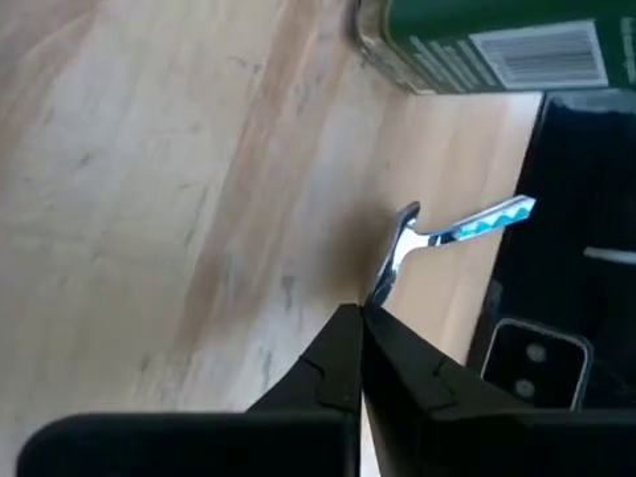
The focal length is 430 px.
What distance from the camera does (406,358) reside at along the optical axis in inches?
2.91

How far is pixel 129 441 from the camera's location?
0.115ft

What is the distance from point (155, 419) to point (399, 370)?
0.146 ft

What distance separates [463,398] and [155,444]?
0.043 meters

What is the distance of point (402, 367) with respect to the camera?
7.1 cm

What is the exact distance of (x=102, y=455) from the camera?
0.117 ft

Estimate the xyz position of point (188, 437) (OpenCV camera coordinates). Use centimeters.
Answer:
(-1.1, 1.6, 3.5)

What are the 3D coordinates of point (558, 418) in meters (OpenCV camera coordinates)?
(0.020, 0.015, 0.035)

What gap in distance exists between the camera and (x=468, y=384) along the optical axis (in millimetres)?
65

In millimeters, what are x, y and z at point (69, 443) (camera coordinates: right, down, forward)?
(-21, 17, 35)

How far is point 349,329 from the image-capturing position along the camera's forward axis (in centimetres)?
8.9

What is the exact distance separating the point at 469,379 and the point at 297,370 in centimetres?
2.7

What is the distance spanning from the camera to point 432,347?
0.079 meters

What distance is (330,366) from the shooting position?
0.071 metres

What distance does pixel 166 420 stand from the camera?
0.035 meters

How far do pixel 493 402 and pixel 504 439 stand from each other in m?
0.023
